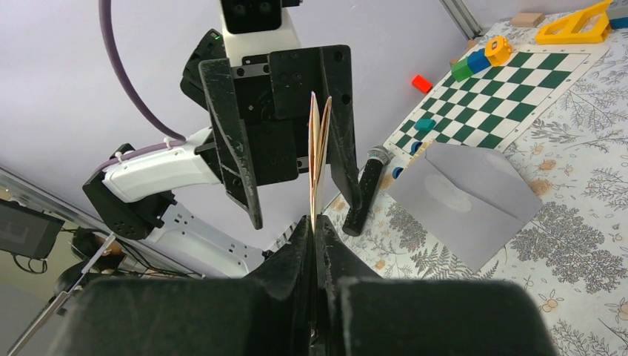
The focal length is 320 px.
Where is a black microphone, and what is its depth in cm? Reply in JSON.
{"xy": [378, 153], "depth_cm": 74.7}
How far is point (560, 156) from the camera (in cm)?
44.6
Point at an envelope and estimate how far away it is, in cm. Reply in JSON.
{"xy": [461, 189], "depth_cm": 50.8}
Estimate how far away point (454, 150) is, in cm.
55.2
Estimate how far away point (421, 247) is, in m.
0.54
